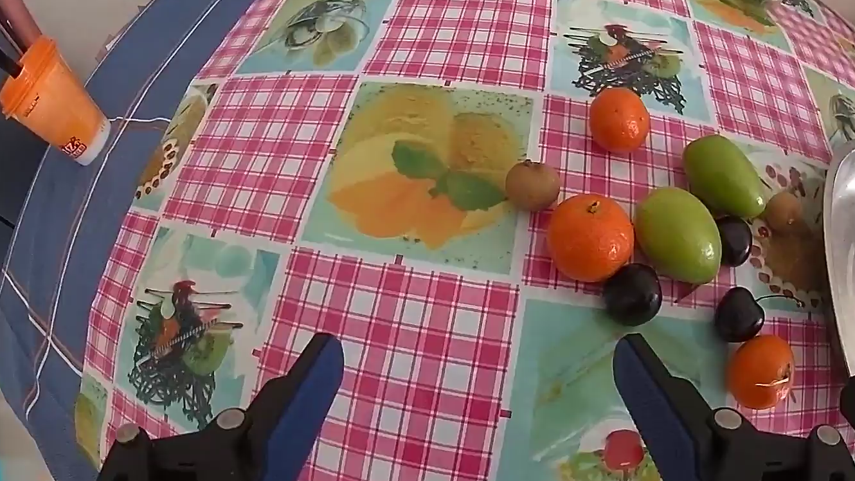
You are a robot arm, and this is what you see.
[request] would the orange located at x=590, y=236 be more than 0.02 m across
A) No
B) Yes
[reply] B)
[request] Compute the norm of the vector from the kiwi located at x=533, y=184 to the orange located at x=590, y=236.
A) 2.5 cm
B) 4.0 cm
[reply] B)
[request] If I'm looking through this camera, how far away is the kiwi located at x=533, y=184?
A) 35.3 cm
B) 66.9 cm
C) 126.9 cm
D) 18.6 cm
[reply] D)
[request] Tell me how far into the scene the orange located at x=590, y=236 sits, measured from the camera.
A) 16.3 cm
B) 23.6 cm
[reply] A)
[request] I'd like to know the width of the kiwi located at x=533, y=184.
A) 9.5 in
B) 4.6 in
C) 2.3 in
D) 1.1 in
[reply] D)
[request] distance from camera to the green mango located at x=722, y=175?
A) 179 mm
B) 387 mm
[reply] A)
